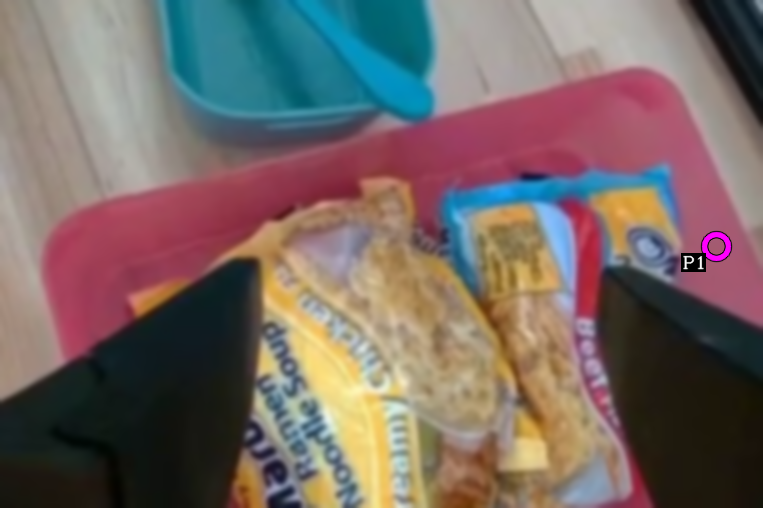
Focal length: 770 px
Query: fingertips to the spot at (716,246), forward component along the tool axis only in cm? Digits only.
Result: 18.8
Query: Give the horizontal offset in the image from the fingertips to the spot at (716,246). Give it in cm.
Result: right 13.5
